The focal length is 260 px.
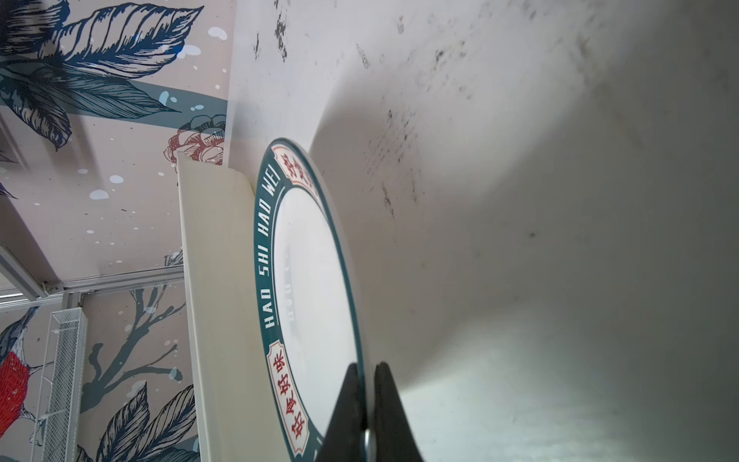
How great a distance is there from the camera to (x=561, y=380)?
84mm

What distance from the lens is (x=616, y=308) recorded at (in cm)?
7.3

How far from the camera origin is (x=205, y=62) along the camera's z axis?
1.511 feet

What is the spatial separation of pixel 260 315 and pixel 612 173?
23.1 centimetres

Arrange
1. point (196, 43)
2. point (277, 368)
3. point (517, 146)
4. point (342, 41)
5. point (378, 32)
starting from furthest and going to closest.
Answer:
point (196, 43) → point (277, 368) → point (342, 41) → point (378, 32) → point (517, 146)

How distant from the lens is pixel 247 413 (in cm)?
20.1

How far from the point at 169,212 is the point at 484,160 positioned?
0.831m

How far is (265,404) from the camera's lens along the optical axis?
213 millimetres

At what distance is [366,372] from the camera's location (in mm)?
80

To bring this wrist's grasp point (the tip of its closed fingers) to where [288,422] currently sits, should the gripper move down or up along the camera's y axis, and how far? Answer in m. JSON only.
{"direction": "down", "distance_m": 0.072}

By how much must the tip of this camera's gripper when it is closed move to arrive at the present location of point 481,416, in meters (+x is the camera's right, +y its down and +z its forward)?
(0.048, 0.024, 0.014)

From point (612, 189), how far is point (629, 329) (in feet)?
0.120

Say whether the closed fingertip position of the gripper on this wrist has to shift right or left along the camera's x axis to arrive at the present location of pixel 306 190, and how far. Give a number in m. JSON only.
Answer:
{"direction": "left", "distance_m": 0.032}

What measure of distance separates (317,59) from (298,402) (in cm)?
23.5

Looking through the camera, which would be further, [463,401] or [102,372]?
[102,372]

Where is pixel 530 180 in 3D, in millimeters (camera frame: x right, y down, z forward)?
(55, -15, 88)

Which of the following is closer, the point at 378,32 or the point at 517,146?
the point at 517,146

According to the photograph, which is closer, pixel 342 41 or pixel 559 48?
pixel 559 48

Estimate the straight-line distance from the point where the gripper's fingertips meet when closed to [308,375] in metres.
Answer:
0.097

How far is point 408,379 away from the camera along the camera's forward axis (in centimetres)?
14.1

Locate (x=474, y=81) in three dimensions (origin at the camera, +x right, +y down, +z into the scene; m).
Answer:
(0.042, -0.053, 0.102)

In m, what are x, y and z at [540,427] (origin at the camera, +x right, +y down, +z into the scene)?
(0.060, 0.066, 0.090)

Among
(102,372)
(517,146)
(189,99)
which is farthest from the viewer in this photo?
(102,372)

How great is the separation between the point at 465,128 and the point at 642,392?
0.094 m

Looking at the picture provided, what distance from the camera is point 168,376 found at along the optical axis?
0.748 m

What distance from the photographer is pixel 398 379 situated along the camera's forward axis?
147 millimetres

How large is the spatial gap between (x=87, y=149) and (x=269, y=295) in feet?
1.917
